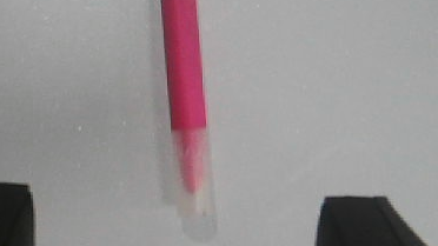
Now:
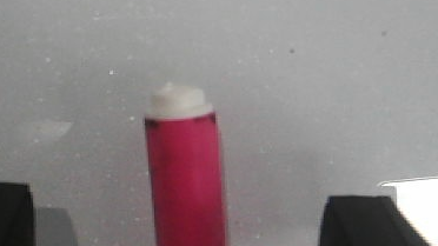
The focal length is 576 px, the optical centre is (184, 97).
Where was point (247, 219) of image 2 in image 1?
out of view
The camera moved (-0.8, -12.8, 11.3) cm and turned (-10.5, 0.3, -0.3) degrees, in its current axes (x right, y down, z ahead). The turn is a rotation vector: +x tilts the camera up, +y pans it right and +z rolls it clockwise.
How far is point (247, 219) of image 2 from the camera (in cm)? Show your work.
Same point in image 1: out of view, so can't triangulate
Estimated depth ≈ 13.3 cm
